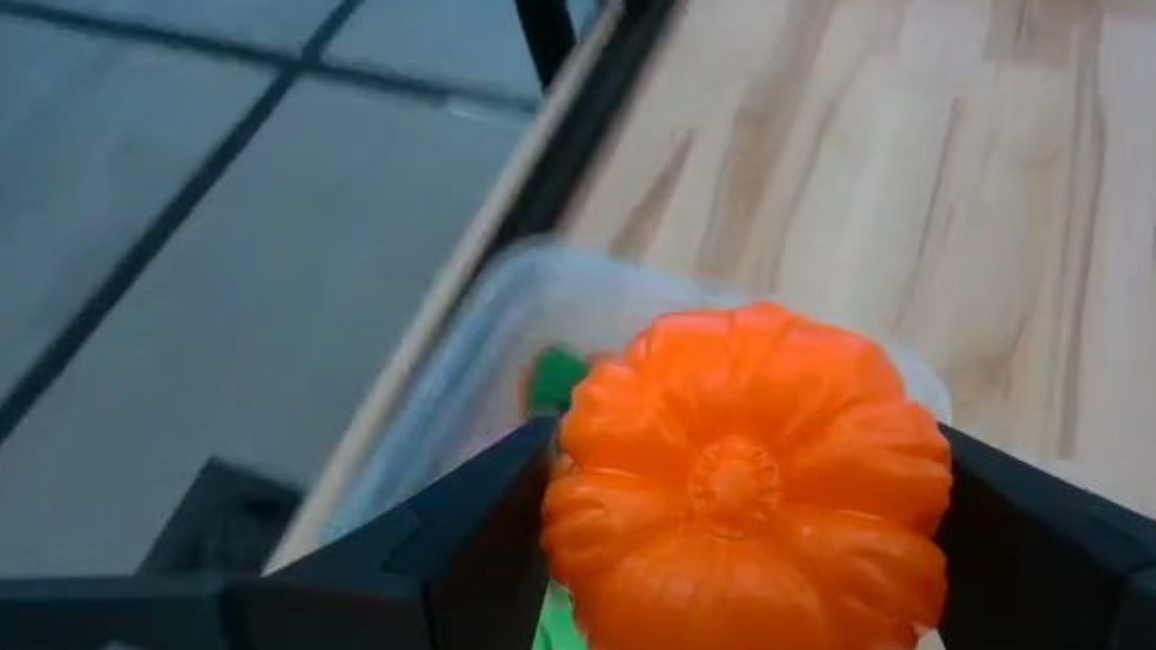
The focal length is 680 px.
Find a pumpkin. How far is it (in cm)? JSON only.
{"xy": [746, 494], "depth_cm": 7.3}
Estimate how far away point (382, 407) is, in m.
0.301
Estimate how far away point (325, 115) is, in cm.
171.0
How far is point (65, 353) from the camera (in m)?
1.453
